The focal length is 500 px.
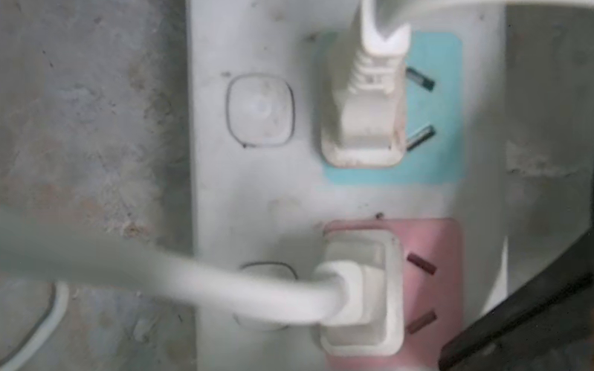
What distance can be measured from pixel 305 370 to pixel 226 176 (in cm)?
4.9

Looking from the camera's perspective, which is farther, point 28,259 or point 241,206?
point 28,259

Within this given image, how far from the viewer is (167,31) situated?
0.165 m

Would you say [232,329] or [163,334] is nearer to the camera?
[232,329]

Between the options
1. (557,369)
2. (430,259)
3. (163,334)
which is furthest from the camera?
(163,334)

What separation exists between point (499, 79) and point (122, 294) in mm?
121

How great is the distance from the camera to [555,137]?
0.475 feet

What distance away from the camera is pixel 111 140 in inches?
6.44

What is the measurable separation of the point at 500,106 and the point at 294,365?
3.10 inches

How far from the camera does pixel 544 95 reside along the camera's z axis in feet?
0.482

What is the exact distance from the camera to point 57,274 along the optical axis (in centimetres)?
15.7

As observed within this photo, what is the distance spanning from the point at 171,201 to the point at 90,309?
39mm

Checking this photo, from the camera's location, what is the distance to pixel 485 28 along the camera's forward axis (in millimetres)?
125

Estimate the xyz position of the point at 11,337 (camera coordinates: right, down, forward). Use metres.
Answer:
(-0.084, 0.044, 0.160)

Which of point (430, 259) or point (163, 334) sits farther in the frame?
point (163, 334)

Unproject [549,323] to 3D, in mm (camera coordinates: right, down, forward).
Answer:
(47, 24, 85)

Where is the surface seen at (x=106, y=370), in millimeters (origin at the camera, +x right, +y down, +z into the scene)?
(-57, 53, 155)

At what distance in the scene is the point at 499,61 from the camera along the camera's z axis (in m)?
0.124

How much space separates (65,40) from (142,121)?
31 mm

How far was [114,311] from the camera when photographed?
0.157m

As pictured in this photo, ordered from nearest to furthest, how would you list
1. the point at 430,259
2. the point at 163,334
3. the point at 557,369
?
1. the point at 557,369
2. the point at 430,259
3. the point at 163,334

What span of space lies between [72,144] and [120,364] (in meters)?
0.063

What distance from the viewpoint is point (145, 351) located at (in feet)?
0.505
